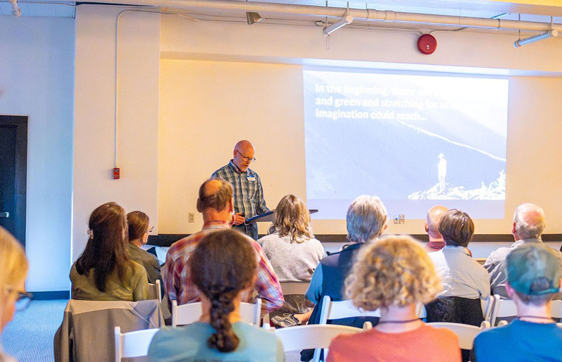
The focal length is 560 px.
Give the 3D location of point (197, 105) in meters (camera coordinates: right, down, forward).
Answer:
(-0.97, -0.87, 6.39)

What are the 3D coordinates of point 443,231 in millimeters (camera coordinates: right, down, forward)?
(918, 284, 3139)

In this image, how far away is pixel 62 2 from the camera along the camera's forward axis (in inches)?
221

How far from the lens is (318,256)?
360cm

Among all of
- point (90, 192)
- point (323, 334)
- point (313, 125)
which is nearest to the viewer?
point (323, 334)

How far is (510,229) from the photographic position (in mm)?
7336

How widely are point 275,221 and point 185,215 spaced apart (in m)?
2.90

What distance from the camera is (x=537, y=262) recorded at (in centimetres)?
172

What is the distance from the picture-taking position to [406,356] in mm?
1601

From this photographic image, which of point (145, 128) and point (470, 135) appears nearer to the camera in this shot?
point (145, 128)

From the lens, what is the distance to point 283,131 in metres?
6.62

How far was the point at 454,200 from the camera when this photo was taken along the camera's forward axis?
711 centimetres

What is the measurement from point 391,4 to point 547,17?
228cm

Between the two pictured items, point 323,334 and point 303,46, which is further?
point 303,46

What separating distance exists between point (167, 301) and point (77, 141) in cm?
328

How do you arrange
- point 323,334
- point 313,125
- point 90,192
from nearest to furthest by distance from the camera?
point 323,334 < point 90,192 < point 313,125

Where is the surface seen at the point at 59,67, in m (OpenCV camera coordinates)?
(-2.48, -1.27, 6.21)

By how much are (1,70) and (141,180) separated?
2033mm

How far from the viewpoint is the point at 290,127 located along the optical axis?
6.65m

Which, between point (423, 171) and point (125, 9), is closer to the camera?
point (125, 9)

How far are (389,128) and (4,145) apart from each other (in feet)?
14.7

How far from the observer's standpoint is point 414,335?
5.34ft

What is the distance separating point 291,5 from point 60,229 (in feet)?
11.6
